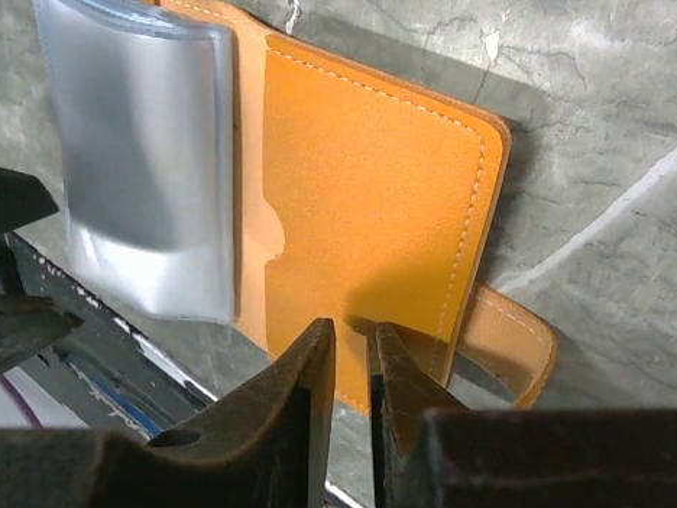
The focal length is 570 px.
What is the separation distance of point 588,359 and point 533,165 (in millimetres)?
44

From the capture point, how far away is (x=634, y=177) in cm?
9.7

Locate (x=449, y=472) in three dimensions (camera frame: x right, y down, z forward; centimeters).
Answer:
(0.6, 1.2, 3.1)

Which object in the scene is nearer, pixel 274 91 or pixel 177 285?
pixel 274 91

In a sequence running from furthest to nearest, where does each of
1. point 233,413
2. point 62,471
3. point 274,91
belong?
point 274,91, point 233,413, point 62,471

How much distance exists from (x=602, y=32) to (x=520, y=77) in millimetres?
16

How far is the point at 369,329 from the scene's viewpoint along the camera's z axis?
0.482ft

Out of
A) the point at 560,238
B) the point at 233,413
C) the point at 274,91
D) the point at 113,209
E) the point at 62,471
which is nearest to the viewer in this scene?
the point at 62,471

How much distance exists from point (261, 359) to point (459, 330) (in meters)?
0.092

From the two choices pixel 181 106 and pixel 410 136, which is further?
pixel 181 106

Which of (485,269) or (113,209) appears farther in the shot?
(113,209)

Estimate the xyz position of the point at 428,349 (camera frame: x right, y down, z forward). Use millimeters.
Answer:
(22, 23, 138)

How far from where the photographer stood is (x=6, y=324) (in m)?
0.145

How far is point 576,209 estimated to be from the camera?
10.6 cm

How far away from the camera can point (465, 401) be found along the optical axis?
0.480ft

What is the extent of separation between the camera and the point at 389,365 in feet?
0.350

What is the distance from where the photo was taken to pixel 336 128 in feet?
0.418

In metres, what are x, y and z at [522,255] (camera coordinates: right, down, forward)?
(0.039, 0.000, 0.118)

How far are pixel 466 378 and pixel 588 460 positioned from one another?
11.4 cm

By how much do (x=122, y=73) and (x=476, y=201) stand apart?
0.320 ft

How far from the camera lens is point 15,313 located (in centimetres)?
14.5

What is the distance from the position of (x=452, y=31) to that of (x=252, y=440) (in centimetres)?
8.1

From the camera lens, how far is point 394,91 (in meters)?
0.115
